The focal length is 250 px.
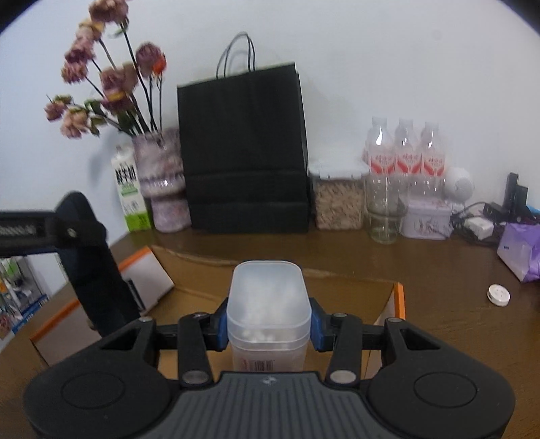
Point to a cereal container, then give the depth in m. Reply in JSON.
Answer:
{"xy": [337, 199], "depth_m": 0.469}

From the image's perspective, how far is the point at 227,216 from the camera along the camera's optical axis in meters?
0.53

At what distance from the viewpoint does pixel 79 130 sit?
395 millimetres

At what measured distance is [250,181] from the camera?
0.48 m

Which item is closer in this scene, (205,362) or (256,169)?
(205,362)

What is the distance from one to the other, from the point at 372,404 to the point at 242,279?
86 mm

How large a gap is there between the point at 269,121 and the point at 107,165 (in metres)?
0.58

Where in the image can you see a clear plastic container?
(268, 301)

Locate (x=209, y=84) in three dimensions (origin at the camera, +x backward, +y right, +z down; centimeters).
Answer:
(-41.5, -12.1, -31.5)

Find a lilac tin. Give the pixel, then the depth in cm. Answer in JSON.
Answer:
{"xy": [427, 220], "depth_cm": 42.1}

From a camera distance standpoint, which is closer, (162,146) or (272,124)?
(272,124)

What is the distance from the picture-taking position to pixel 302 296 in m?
0.11

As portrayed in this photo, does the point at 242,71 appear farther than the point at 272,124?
Yes

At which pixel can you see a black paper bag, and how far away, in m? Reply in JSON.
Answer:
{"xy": [246, 152], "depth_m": 0.460}

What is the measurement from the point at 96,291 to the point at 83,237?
1.83 inches

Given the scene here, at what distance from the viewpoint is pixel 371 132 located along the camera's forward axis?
46.4 cm

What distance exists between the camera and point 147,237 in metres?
0.57

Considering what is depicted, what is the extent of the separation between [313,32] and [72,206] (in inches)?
22.21

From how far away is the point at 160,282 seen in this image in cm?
30.4

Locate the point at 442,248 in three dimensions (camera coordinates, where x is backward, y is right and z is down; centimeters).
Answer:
(-39.6, 32.5, 0.8)

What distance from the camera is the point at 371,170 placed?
46.1cm

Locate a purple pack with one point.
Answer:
(519,250)

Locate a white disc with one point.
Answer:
[498,294]
